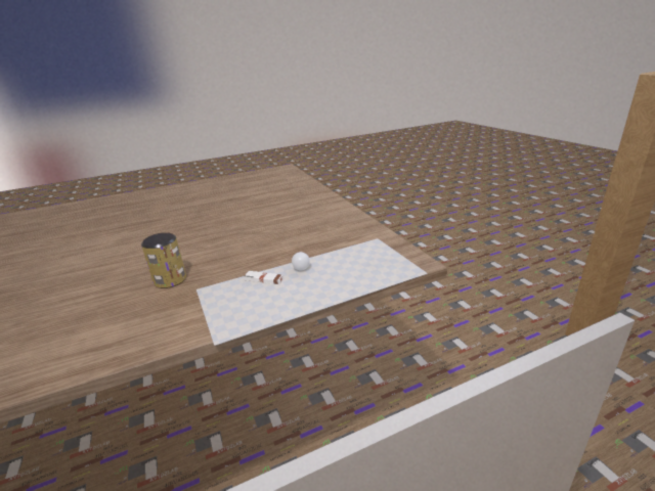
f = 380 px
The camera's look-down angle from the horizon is 27 deg.
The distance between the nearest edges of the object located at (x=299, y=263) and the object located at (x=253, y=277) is 3.5 centimeters.
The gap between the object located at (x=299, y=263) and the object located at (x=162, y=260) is 25.1 centimeters.
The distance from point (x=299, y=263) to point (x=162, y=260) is 30.0 centimeters.
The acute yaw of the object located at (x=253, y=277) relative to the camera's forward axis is 72 deg.
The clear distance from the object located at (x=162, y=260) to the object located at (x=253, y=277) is 14.3 centimeters.
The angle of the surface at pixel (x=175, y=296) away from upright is 90 deg.
